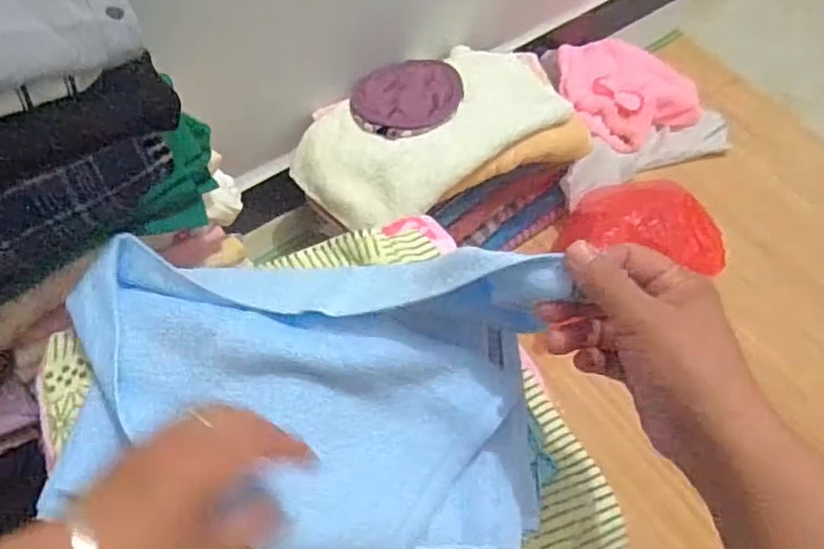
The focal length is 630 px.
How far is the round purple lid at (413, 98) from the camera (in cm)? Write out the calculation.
Edges: (350, 112), (463, 84)
Actual size ≈ 14.7 cm
Apparent size = √((463 − 350)² + (112 − 84)²) = 116 px
Depth = focal length × actual size ÷ apparent size = 630 × 14.7 ÷ 116 = 79.8 cm
